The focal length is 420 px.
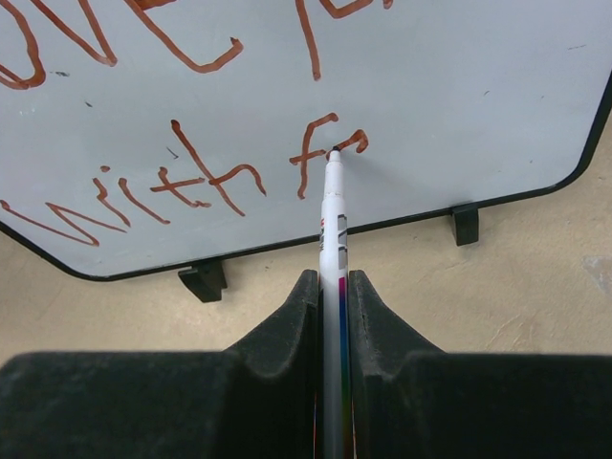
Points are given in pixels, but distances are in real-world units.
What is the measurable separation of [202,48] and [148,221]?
107 millimetres

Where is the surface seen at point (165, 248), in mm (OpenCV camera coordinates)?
(-80, 11, 247)

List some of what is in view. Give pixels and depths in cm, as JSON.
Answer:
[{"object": "board", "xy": [462, 86], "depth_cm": 16.8}, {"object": "white marker", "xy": [333, 225], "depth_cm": 15.1}]

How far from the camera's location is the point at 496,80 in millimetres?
166

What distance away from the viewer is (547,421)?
2.9 cm

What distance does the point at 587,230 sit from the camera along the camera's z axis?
0.239 metres

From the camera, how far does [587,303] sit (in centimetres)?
23.9

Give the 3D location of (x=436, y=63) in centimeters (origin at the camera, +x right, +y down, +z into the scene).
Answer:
(5.1, -6.5, 15.9)

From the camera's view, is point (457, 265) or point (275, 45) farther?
point (457, 265)

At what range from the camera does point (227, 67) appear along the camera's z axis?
6.18 inches

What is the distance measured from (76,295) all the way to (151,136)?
170 millimetres

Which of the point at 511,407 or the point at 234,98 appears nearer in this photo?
the point at 511,407

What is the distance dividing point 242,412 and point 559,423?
29 mm

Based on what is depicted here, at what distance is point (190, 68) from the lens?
6.15 inches

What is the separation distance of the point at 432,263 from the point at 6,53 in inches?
8.84

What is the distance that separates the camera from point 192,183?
20.6cm

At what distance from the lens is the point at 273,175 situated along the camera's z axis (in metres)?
0.205
